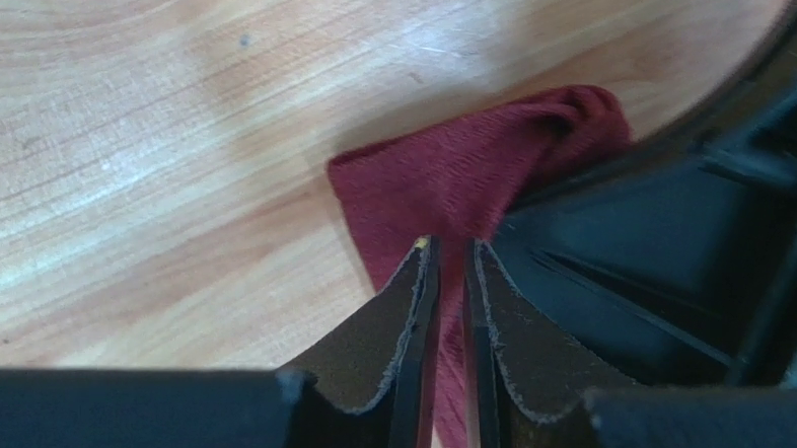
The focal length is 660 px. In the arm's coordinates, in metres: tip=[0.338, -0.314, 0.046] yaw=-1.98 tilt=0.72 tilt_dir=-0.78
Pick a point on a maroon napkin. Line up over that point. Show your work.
Maroon napkin: at (452, 175)
Going straight down, the gripper lands at: (426, 228)
Gap right in the picture ≈ 0.007 m
Gap up in the picture ≈ 0.015 m
Picture right, in the arm's axes = (cos(yaw), sin(yaw)) = (cos(-1.98), sin(-1.98)) = (-0.398, -0.917)
Picture up, in the arm's axes = (-sin(yaw), cos(yaw)) = (0.917, -0.398)
Move = gap right × picture right + gap up × picture up = 0.007 × (-0.398, -0.917) + 0.015 × (0.917, -0.398) = (0.011, -0.012) m
Target = tip + move = (0.338, -0.314) + (0.011, -0.012) = (0.349, -0.326) m
Distance to move = √(0.011² + (-0.012)²) = 0.016 m
Lined up before moving (within 0.02 m)? 0.016 < 0.02, so yes
